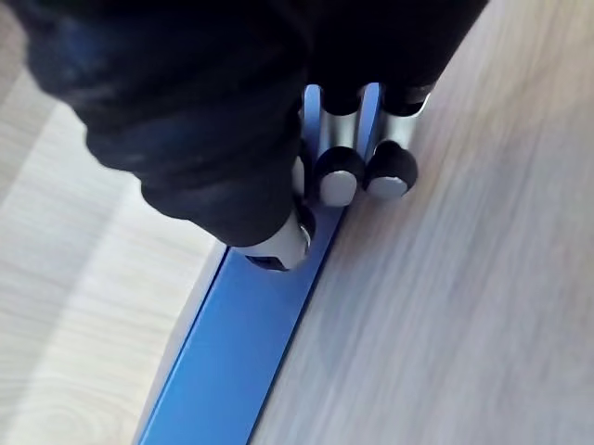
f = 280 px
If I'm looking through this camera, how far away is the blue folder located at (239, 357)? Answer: 141 mm
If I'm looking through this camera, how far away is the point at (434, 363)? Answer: 85 mm
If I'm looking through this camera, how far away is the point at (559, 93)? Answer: 81 mm
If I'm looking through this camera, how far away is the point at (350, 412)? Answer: 106 mm
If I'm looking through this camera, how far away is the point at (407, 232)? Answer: 113 mm
